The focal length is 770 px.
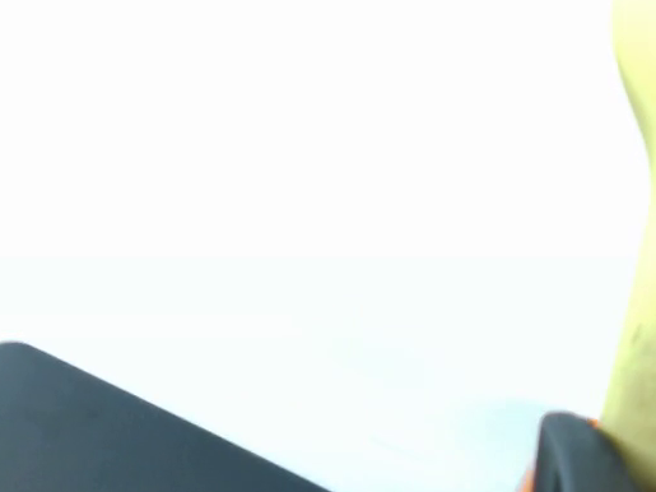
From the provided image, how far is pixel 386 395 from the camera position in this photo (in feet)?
1.237

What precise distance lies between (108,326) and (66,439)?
0.072m

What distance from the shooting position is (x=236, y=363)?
42.9 centimetres

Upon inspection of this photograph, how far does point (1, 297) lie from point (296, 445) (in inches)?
9.61

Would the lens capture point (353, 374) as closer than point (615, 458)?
No

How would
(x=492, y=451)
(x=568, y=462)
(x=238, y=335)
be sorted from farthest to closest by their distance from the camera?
(x=238, y=335)
(x=492, y=451)
(x=568, y=462)

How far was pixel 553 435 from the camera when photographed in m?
0.107

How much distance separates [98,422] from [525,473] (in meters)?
0.247

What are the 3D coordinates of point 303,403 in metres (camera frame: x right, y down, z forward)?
(-0.013, 0.084, 0.412)

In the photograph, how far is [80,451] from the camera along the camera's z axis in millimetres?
434

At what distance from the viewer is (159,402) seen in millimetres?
470

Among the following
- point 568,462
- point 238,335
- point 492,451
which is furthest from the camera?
point 238,335

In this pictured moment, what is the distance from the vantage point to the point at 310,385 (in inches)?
15.85

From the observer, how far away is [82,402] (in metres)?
0.473

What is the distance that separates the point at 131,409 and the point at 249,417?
76 mm

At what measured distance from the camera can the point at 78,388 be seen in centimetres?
48.7

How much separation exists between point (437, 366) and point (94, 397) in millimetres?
231

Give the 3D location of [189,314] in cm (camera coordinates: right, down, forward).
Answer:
(-7.9, 3.9, 44.0)

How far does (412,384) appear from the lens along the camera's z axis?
0.365 m

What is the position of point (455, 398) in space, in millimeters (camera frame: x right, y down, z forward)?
(59, 70, 355)

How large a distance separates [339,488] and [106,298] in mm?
189

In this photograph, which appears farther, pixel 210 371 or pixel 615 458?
pixel 210 371
